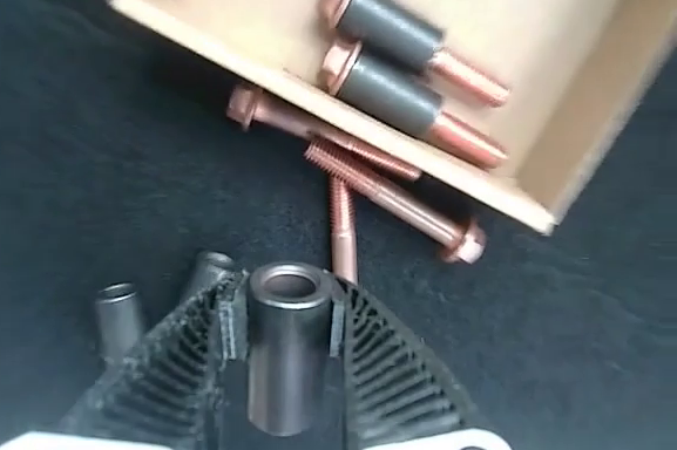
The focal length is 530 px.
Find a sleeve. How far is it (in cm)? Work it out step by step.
Pixel: (281, 372)
Edges: (295, 263), (295, 434)
Apparent size = 434 - 263 = 171 px
Real size ~ 4.2 cm
Depth = focal length * real size / apparent size = 530 * 4.2 / 171 = 13.0 cm
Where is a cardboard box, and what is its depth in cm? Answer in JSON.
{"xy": [583, 99], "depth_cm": 18.9}
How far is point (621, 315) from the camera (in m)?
0.221
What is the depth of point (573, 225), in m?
0.213
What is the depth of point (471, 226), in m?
0.208
